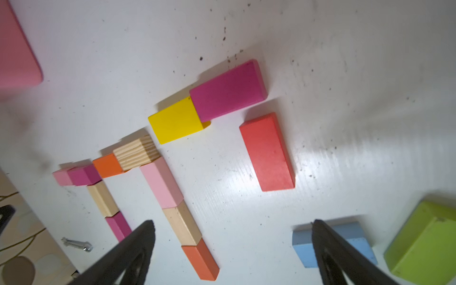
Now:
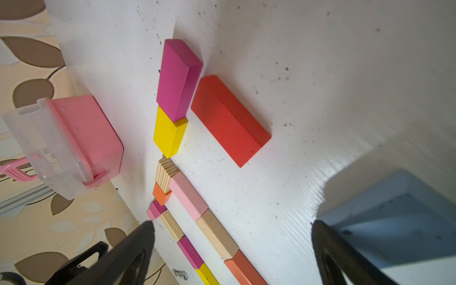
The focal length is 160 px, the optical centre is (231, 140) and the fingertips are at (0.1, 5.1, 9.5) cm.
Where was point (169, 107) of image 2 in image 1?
[206, 109]
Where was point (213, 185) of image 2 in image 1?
[205, 184]
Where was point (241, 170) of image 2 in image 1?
[256, 190]
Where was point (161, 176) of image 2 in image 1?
[131, 153]
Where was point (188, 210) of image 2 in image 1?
[159, 196]
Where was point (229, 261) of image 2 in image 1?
[191, 247]
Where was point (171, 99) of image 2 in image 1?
[218, 107]
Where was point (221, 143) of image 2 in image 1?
[253, 163]
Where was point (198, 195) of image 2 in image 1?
[176, 185]
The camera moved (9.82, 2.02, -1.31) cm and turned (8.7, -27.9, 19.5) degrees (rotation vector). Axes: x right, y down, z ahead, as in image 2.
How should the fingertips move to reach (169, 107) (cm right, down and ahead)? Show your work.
Match in image 1: (206, 109)
Lens distortion: small
With the camera's turn undone = (206, 109) rotated by (-8.7, 27.9, -19.5) degrees = (279, 130)
Disparity in x = 279 − 169 = 110 px
Pixels from centre = 279 − 231 = 48 px
Depth = (focal length × move right − pixels from centre × move ahead) / disparity = (160 × 9.82 − 48 × (-1.31)) / 110 = (1571.2 − (-62.88)) / 110 = 1634.08 / 110 = 14.9 cm
Right of the camera ≈ -5.7 cm
Down from the camera ≈ -2.8 cm
From the fingertips = (right, down, depth) − fingertips = (-5.7, -2.8, 14.9) − (0.1, 5.1, 9.5) = (-5.8, -7.9, 5.4) cm
Between the fingers? no
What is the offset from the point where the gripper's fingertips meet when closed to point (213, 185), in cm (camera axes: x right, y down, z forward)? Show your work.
Match in image 1: (205, 184)
Lens distortion: small
With the camera's turn undone = (205, 184) rotated by (-8.7, 27.9, -19.5) degrees = (308, 208)
Disparity in x = 308 − 213 = 95 px
Pixels from centre = 308 − 231 = 77 px
Depth = (focal length × move right − pixels from centre × move ahead) / disparity = (160 × 9.82 − 77 × (-1.31)) / 95 = (1571.2 − (-100.87)) / 95 = 1672.07 / 95 = 17.6 cm
Right of the camera ≈ -2.0 cm
Down from the camera ≈ 4.7 cm
From the fingertips = (right, down, depth) − fingertips = (-2.0, 4.7, 17.6) − (0.1, 5.1, 9.5) = (-2.1, -0.4, 8.1) cm
Between the fingers? no
